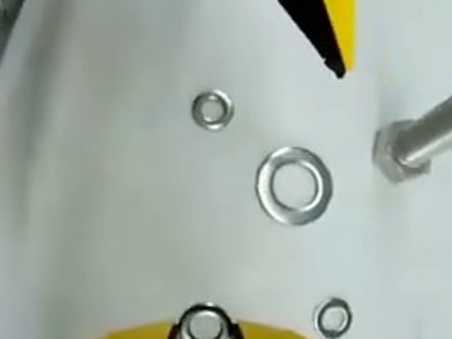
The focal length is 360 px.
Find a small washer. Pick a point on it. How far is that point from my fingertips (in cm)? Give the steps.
Where the fingertips would meet: at (199, 332), depth ≈ 12.5 cm
Small washer: at (291, 156), depth ≈ 16.3 cm
Ahead = object depth − fingertip depth = 16.3 − 12.5 = 3.8 cm
Right of the fingertips ≈ 4.3 cm
Down from the fingertips ≈ -6.6 cm
Straight-line distance = √(ahead² + right² + down²) = √(3.8² + 4.3² + (-6.6)²) = 8.7 cm
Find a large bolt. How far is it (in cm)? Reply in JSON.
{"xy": [406, 144], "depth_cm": 14.5}
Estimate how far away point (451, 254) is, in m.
0.15
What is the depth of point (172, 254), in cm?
15.3
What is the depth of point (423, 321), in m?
0.14
